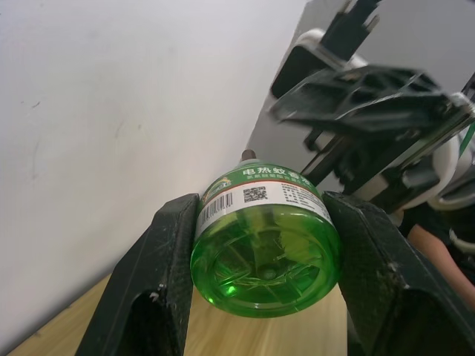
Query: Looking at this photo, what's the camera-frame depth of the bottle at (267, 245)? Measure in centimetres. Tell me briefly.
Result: The depth is 8 cm.
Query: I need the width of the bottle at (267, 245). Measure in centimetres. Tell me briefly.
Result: Approximately 4 cm.
